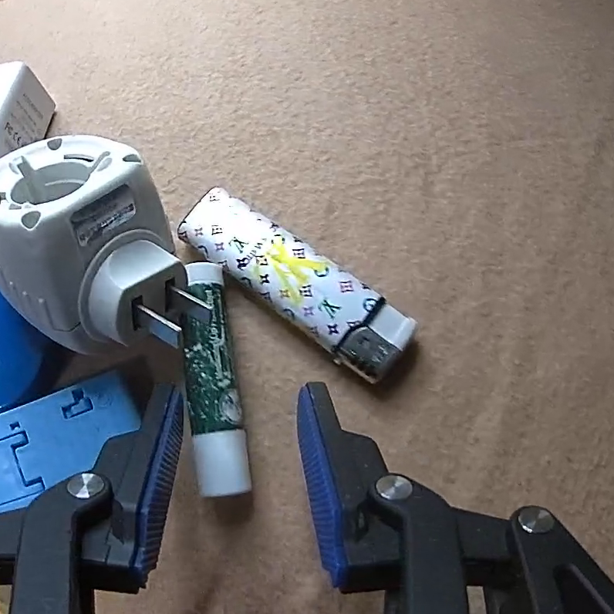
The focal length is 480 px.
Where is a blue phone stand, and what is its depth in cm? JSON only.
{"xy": [28, 449], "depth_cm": 13.4}
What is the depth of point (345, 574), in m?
0.066
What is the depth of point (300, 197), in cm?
16.7
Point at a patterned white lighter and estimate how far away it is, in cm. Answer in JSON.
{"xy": [298, 287], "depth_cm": 14.5}
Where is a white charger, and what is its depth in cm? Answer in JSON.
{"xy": [5, 117], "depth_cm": 16.7}
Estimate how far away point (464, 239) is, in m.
0.152
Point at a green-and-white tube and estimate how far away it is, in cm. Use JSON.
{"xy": [214, 387], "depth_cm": 13.5}
